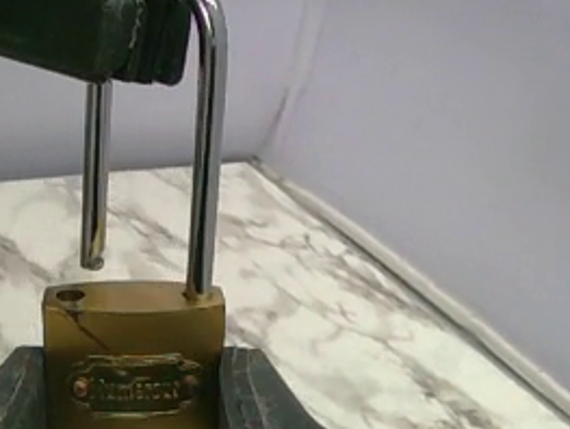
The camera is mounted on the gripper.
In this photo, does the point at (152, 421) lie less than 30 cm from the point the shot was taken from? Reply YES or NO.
YES.
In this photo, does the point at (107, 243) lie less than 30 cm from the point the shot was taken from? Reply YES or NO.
NO.
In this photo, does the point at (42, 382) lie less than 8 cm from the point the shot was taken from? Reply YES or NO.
NO.
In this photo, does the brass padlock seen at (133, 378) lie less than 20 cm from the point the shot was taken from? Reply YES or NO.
YES.
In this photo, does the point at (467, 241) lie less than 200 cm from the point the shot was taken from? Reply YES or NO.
YES.
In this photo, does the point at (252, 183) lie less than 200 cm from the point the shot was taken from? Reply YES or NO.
YES.
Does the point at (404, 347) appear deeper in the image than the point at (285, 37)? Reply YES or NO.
NO.
